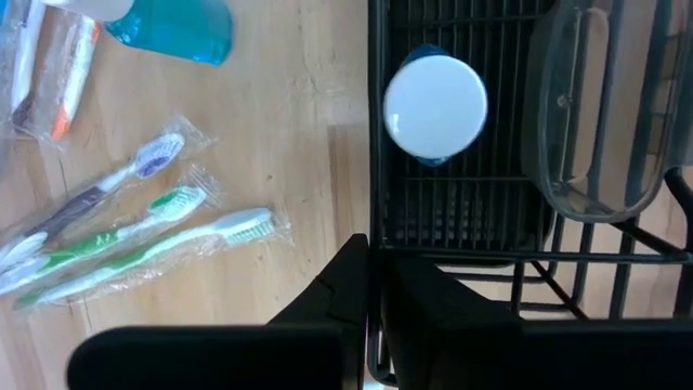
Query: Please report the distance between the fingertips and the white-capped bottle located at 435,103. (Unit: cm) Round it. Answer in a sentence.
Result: Right now, the white-capped bottle located at 435,103 is 5 centimeters from the gripper tips.
